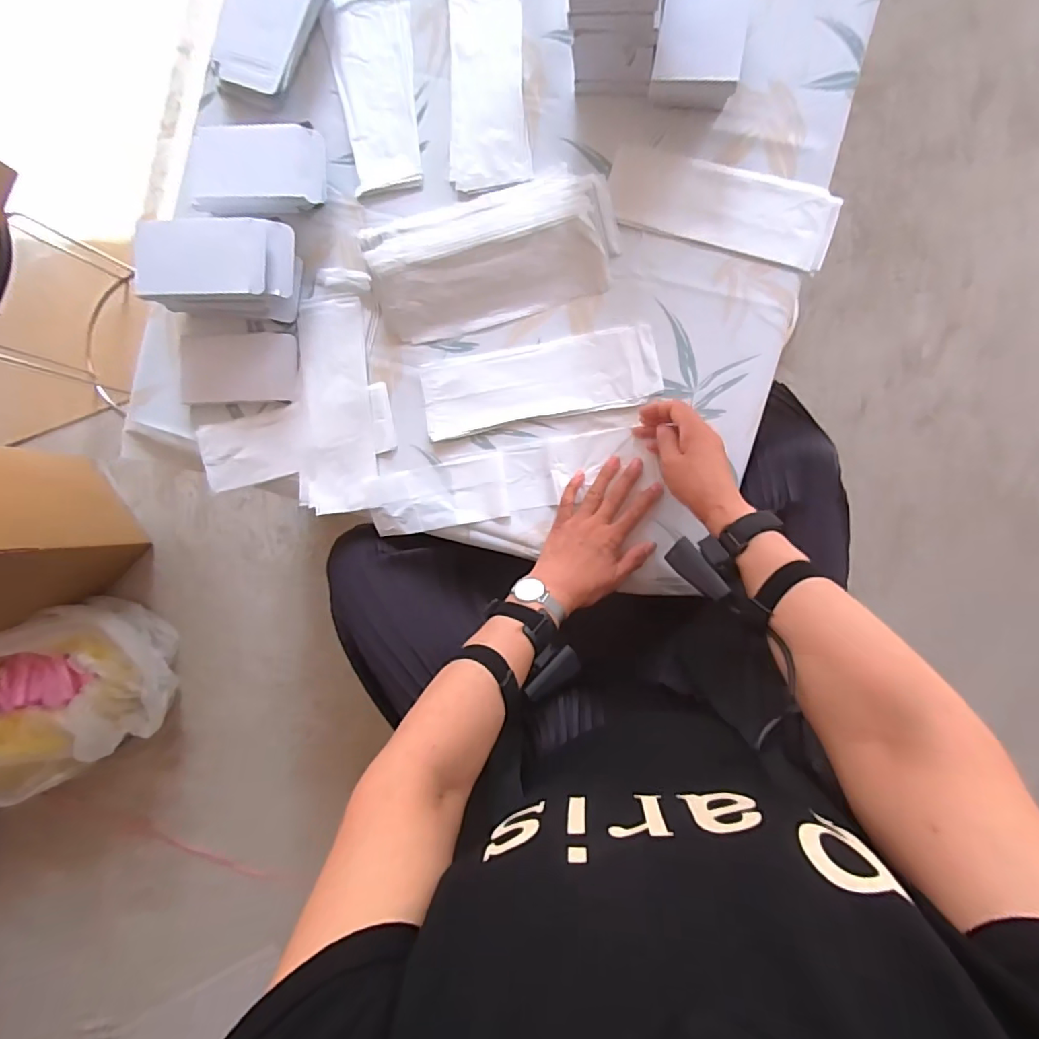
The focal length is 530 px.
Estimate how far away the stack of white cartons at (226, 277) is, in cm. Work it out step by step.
Endpoints: (133, 257), (298, 273)
Physical span ≈ 19.7 cm
Span in the image = sqrt((298 - 133)^2 + (273 - 257)^2) = 166 px
Depth = focal length * physical span / span in the image = 530 * 19.7 / 166 = 62.9 cm
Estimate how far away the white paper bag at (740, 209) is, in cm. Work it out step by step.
Endpoints: (608, 176), (832, 235)
Physical span ≈ 26.4 cm
Span in the image = sqrt((832 - 608)^2 + (235 - 176)^2) = 232 px
Depth = focal length * physical span / span in the image = 530 * 26.4 / 232 = 60.3 cm
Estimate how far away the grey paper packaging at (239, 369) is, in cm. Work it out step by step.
Endpoints: (181, 371), (298, 366)
Physical span ≈ 14.9 cm
Span in the image = sqrt((298 - 181)^2 + (371 - 366)^2) = 117 px
Depth = focal length * physical span / span in the image = 530 * 14.9 / 117 = 67.5 cm
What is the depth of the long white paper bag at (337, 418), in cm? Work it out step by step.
Endpoints: (337, 298), (339, 514)
Physical span ≈ 27.1 cm
Span in the image = sqrt((339 - 337)^2 + (514 - 298)^2) = 216 px
Depth = focal length * physical span / span in the image = 530 * 27.1 / 216 = 66.5 cm
